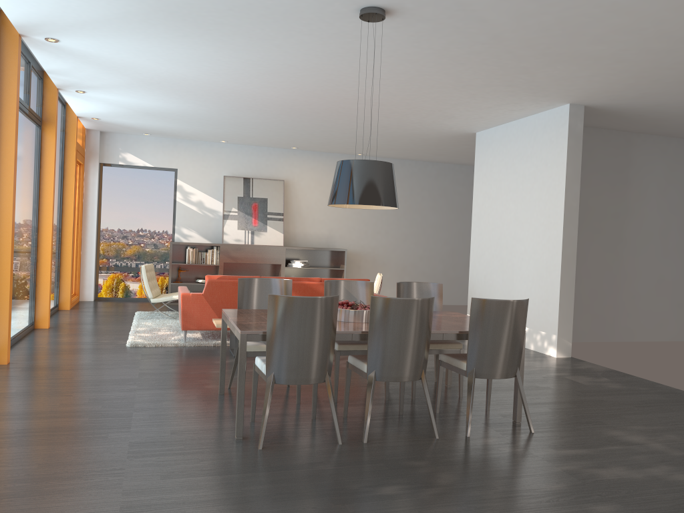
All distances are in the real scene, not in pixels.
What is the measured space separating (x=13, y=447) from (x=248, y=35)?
3.79 meters

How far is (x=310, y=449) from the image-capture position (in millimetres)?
3750

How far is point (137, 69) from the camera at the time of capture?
6674 millimetres

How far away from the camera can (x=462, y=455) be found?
3756 mm

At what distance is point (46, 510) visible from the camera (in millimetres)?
2778

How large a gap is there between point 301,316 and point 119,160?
340 inches

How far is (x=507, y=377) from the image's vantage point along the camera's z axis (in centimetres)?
430

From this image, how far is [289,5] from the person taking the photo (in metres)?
4.62

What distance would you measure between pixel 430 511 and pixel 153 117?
8104mm

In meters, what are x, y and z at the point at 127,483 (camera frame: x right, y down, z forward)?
(-1.13, 1.22, 3.12)

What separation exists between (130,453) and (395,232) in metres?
9.73

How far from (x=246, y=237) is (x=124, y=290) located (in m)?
2.52

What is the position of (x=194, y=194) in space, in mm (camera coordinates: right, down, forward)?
(-2888, -1118, 11561)

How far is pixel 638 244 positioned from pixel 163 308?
309 inches

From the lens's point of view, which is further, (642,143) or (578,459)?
(642,143)

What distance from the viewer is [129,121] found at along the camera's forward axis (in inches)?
389

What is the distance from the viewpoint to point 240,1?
4.60 meters

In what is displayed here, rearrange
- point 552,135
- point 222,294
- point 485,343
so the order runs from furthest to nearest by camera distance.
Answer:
point 552,135 → point 222,294 → point 485,343

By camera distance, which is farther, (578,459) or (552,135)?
(552,135)

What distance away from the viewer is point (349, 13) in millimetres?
4741

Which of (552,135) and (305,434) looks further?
(552,135)

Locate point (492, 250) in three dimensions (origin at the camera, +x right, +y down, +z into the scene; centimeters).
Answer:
(225, -1, 885)

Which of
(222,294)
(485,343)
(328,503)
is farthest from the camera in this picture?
(222,294)
